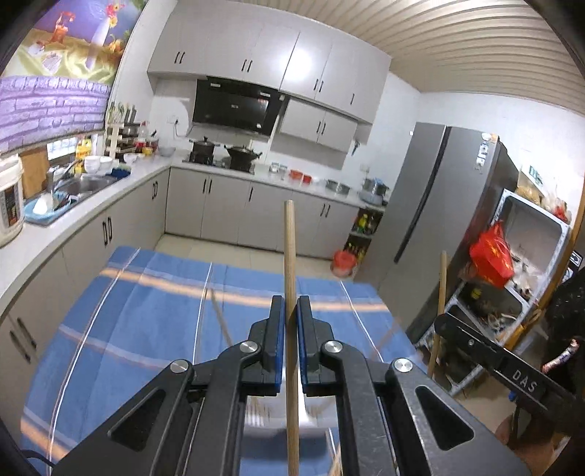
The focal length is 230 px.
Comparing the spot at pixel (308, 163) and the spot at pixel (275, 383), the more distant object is the spot at pixel (308, 163).
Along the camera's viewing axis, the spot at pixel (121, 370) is 24.4cm out.
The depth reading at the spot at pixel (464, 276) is 122.9cm.
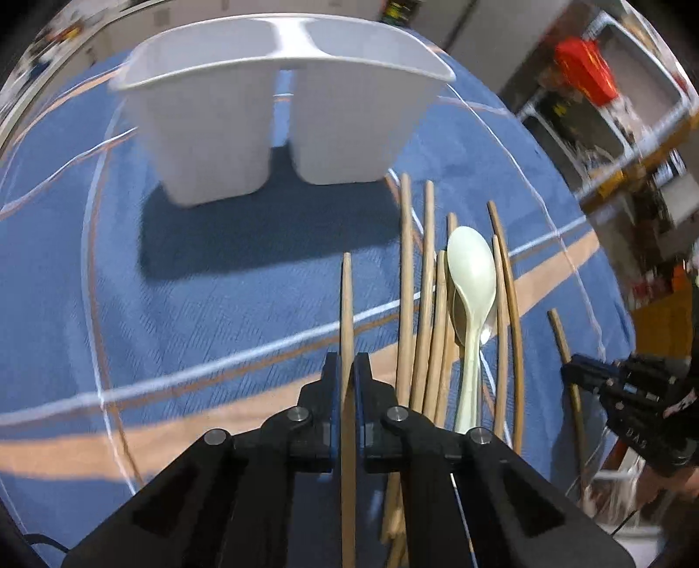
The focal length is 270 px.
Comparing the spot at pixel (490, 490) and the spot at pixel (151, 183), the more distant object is the spot at pixel (151, 183).
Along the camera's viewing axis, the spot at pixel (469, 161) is 21.4cm out.
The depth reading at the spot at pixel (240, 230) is 13.9cm.
